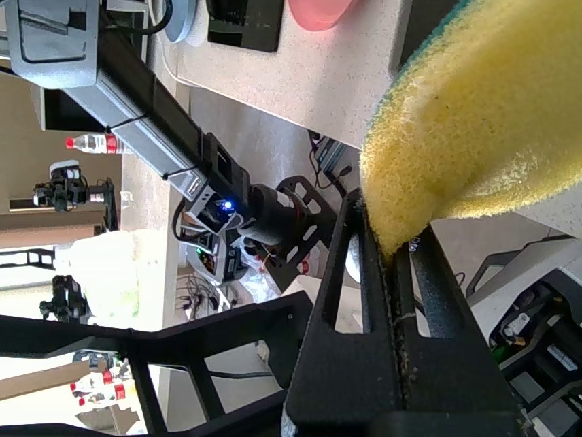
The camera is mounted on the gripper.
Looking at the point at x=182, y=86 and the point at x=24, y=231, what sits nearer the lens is the point at x=182, y=86.
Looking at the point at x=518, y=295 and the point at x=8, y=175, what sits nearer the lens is the point at x=518, y=295.
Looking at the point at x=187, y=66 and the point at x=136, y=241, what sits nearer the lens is the point at x=187, y=66.
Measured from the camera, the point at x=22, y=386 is 3.48 metres away.
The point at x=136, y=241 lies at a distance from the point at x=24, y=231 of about 1.97 metres.
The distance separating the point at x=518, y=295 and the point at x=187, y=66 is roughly 1.03 metres.
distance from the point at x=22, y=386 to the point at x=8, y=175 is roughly 1.60 metres
